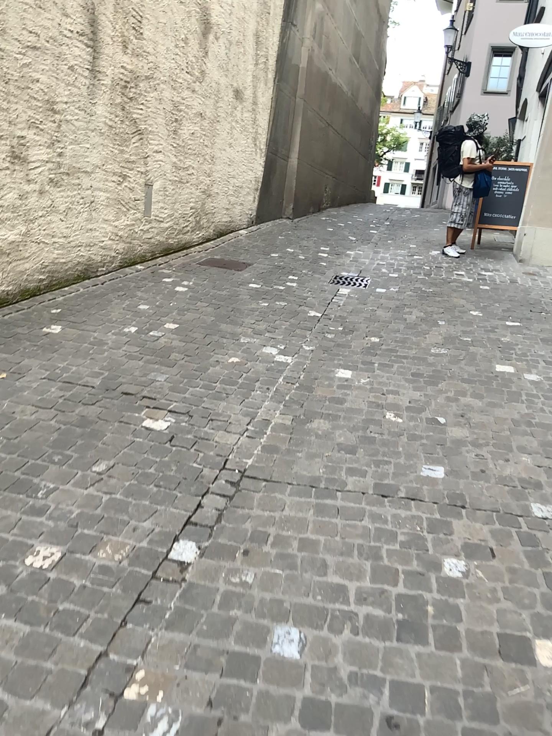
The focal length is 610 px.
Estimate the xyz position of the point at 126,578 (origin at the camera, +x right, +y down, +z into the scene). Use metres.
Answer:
(-0.46, 0.68, 1.91)

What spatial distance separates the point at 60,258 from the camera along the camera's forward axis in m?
4.62

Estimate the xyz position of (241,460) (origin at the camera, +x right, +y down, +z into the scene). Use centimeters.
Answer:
(-15, 44, 268)

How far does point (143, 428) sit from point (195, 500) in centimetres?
60

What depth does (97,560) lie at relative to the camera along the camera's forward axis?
197 centimetres

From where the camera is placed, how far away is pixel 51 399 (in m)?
2.99

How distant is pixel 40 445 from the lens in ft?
8.48

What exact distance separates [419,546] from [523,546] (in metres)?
0.37

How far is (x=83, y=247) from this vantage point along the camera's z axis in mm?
4871

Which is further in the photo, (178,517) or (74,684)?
(178,517)

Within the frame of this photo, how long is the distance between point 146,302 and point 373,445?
2448 mm

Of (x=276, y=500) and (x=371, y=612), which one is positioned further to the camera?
(x=276, y=500)

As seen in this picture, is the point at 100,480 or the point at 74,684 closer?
the point at 74,684

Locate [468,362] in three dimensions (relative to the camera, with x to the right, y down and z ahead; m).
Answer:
(1.26, 0.02, 3.99)

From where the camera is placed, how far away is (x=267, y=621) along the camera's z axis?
1.78m

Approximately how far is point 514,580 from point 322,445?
107 centimetres

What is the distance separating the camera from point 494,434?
3031 millimetres

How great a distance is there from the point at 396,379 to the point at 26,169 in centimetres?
282

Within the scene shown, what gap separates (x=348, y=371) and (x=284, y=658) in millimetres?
2249

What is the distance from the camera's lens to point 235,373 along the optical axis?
11.7 ft

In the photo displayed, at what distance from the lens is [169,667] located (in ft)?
5.31

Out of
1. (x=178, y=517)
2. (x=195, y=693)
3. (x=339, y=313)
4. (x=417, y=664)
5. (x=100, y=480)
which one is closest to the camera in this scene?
(x=195, y=693)

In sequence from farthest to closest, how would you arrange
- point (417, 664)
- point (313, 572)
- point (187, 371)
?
1. point (187, 371)
2. point (313, 572)
3. point (417, 664)
